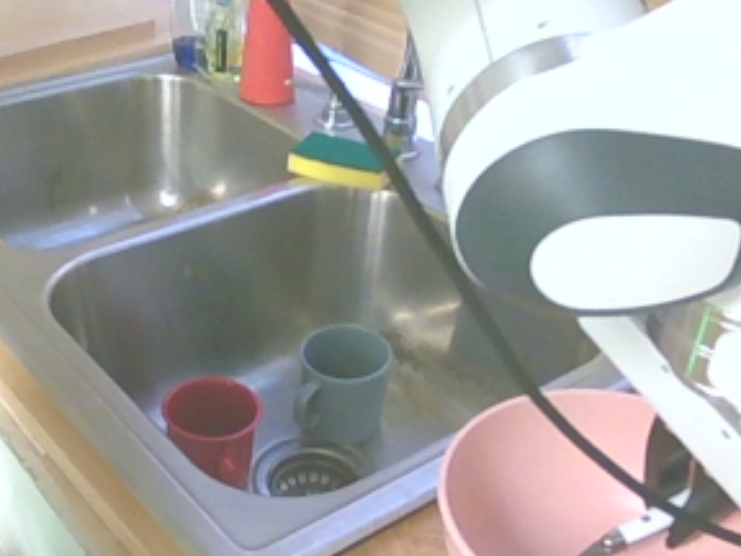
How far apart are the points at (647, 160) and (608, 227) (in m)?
0.024
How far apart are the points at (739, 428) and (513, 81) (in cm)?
20.6
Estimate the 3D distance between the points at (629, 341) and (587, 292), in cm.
17.0
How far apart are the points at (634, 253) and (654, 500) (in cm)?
26.2
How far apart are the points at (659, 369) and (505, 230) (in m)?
0.191
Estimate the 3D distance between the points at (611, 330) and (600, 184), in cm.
21.5
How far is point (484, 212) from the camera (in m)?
0.352
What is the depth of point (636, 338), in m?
0.508
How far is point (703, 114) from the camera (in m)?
0.329
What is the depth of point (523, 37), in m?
0.370
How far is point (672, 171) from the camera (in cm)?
32.9
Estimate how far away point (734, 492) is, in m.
0.472
